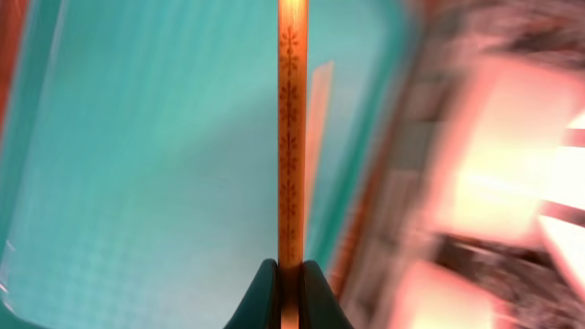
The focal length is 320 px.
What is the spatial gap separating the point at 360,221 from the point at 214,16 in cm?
19.9

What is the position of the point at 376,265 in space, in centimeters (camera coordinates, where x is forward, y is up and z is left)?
(25.7, -8.2, -6.8)

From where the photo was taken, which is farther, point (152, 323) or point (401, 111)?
point (152, 323)

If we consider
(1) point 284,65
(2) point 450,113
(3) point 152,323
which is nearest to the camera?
(1) point 284,65

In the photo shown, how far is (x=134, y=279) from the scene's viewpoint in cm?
27.3

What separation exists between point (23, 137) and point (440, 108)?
33.5 centimetres

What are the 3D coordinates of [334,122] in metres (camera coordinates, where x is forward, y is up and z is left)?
(0.250, 0.033, -0.033)

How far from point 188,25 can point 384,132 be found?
0.17 meters

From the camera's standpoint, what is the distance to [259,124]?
0.25 metres

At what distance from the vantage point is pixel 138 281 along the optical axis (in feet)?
0.90

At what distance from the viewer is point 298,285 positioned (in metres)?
0.08

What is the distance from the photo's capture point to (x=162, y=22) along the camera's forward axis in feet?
0.80

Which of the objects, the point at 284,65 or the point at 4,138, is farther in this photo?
the point at 4,138

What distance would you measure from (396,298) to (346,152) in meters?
0.13

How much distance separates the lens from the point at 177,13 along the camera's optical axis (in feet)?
0.80

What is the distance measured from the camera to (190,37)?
0.25 meters

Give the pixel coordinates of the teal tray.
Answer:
(126, 183)

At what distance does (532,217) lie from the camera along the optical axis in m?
0.25
